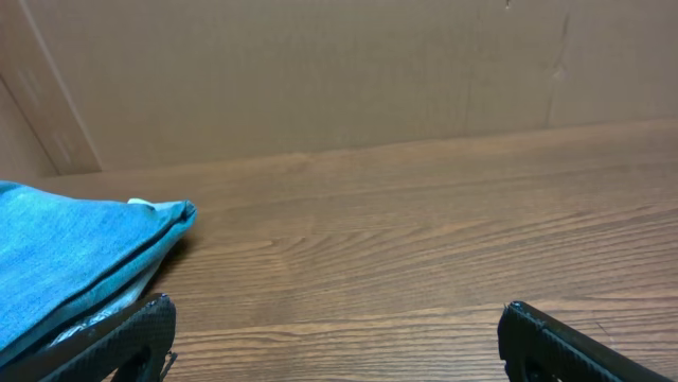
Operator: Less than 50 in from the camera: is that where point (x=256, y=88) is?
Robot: Yes.
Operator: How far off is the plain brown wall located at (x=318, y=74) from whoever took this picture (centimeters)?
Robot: Around 56.2 cm.
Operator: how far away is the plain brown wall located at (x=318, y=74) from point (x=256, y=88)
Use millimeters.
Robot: Around 104 mm.
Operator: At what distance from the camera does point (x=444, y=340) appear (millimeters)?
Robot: Around 271 mm.
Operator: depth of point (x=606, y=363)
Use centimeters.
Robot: Around 6.1 cm.
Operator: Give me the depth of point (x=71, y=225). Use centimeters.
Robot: Around 35.1 cm.
